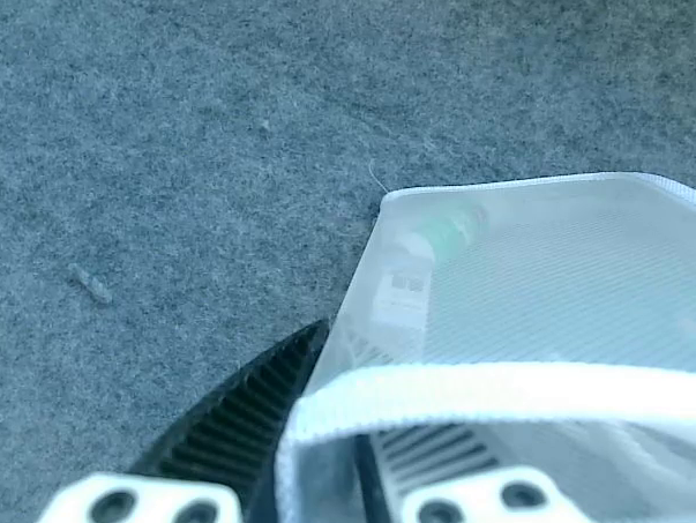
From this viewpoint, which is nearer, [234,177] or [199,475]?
[199,475]

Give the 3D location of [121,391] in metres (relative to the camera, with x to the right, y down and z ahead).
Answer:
(-0.113, 0.065, 0.262)

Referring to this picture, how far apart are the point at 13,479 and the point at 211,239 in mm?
157

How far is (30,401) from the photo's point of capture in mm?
264

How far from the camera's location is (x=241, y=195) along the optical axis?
27.3 centimetres

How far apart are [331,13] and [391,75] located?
4.6 cm

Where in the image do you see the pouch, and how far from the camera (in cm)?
(532, 294), 23.5 cm

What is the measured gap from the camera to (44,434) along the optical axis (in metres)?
0.264

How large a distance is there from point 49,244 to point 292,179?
12.8 centimetres

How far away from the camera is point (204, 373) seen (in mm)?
267

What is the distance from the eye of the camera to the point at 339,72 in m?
0.273

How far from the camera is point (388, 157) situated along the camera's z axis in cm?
27.2

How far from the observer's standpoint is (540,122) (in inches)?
10.65

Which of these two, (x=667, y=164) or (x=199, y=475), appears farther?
(x=667, y=164)

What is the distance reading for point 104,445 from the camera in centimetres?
26.2

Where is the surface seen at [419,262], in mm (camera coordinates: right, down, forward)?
(34, 0, 247)
